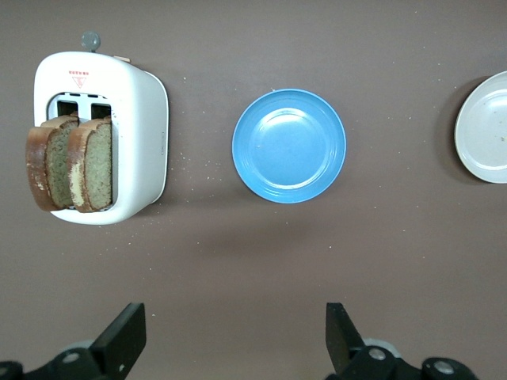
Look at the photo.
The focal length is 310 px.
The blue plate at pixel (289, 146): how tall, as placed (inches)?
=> Its top is 0.9 in up.
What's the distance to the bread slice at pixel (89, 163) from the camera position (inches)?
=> It's roughly 13.3 in from the lens.
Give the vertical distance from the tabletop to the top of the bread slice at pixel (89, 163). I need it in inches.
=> Its top is 9.2 in up.
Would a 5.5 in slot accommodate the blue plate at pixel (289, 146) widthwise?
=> no
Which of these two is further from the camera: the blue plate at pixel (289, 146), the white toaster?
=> The blue plate is further away.
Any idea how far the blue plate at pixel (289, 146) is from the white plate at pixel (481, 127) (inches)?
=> 13.8 in or so.
